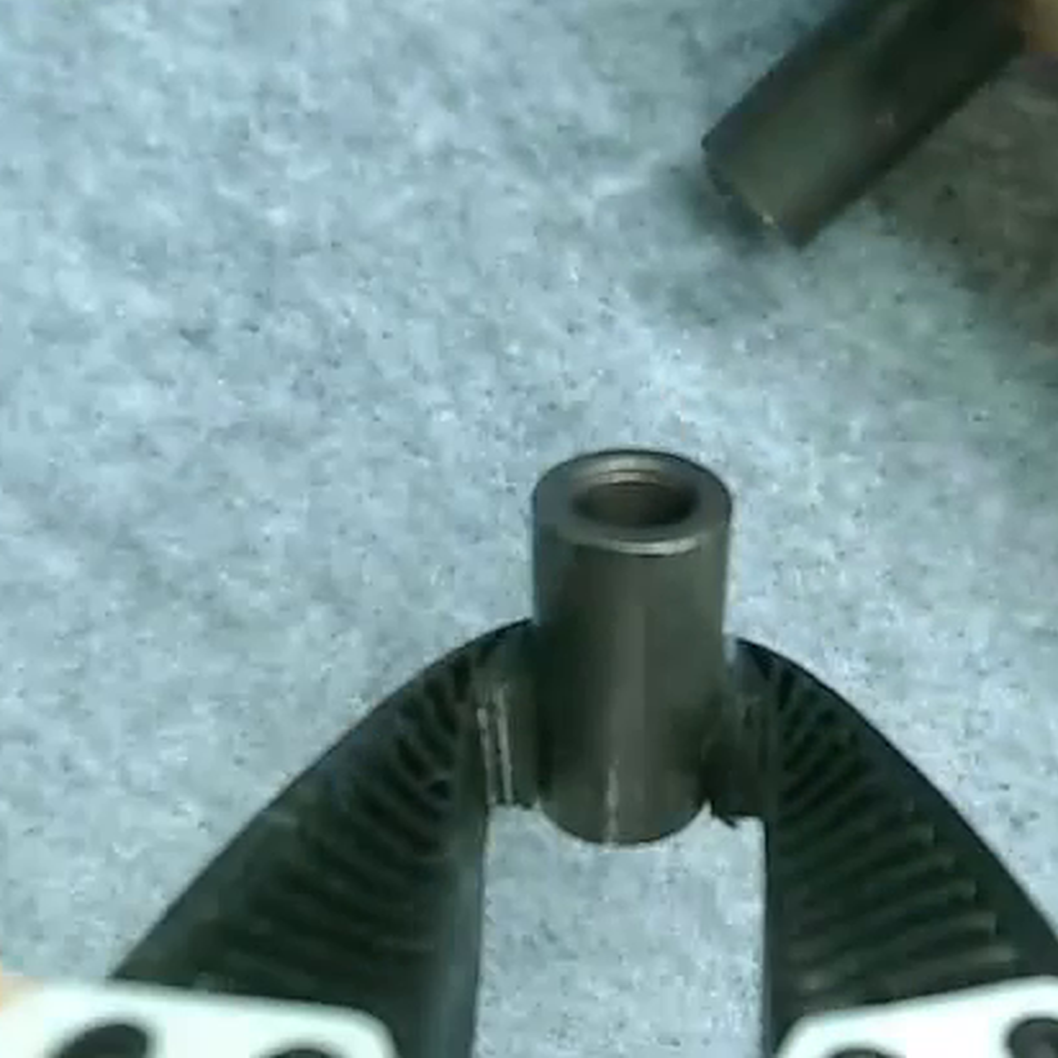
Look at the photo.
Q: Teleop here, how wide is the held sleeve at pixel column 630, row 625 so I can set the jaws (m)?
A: About 0.024 m, judging by the image.
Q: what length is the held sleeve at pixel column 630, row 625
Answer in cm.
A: 3.9 cm, roughly.
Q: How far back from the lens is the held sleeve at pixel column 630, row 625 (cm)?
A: 10.5 cm, roughly.
